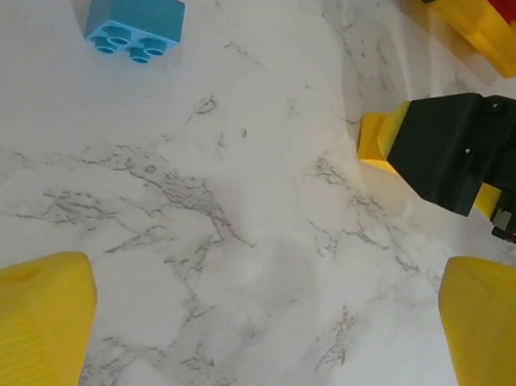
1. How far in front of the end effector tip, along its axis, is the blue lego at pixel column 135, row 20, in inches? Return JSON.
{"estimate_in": 4.6}
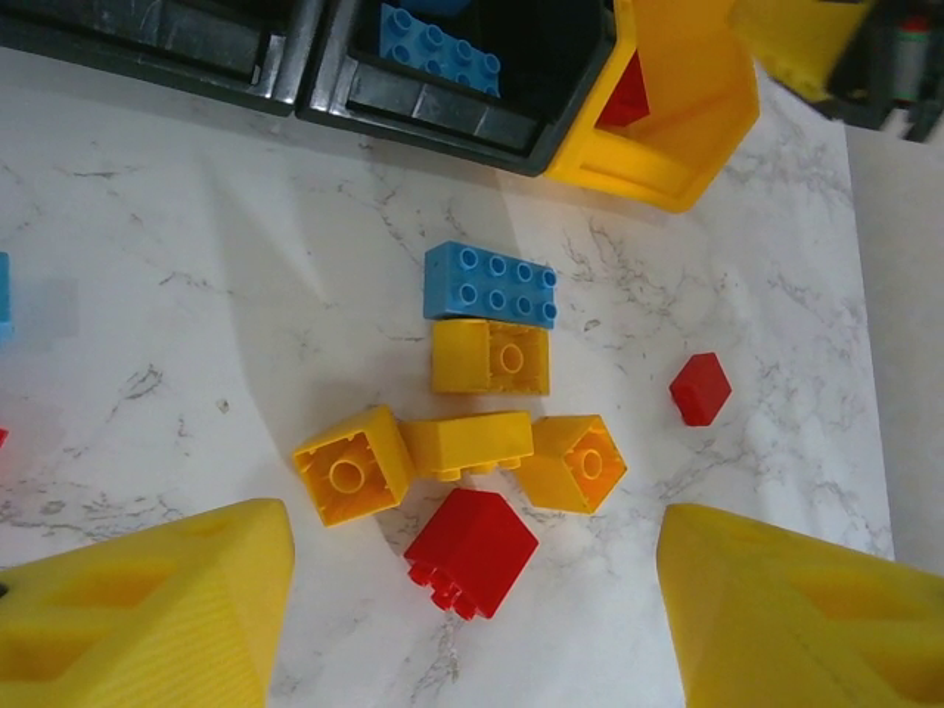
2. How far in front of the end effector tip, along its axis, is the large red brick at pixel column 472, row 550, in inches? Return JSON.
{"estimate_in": 3.5}
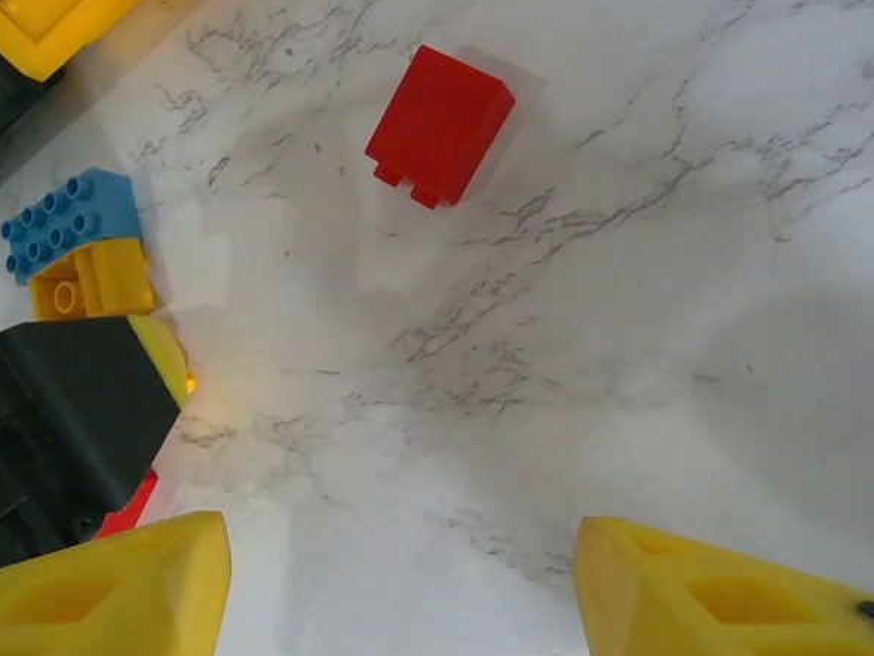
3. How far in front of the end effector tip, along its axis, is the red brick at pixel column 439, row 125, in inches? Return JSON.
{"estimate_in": 4.6}
